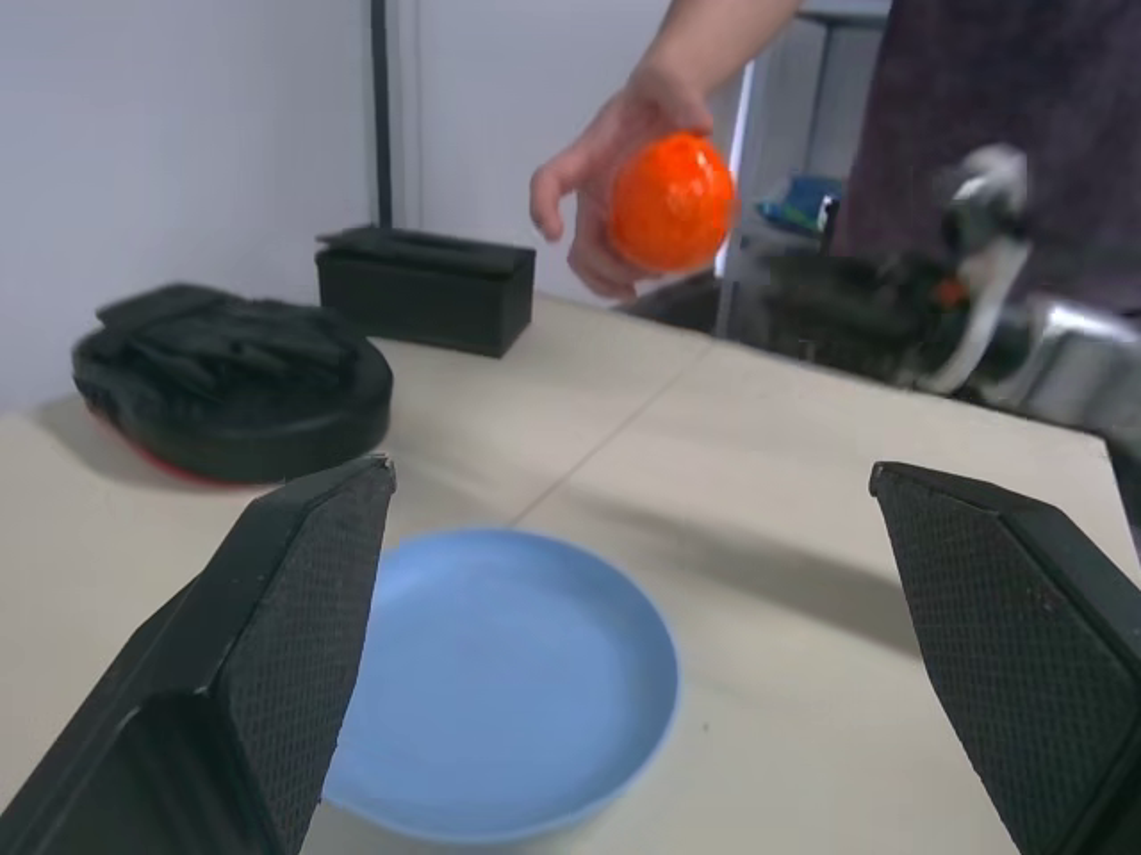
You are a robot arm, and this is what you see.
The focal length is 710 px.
what depth is the fruit @ (671,200) at 35.3 centimeters.
Any idea how wide the fruit @ (671,200) is? 6.5 centimeters.
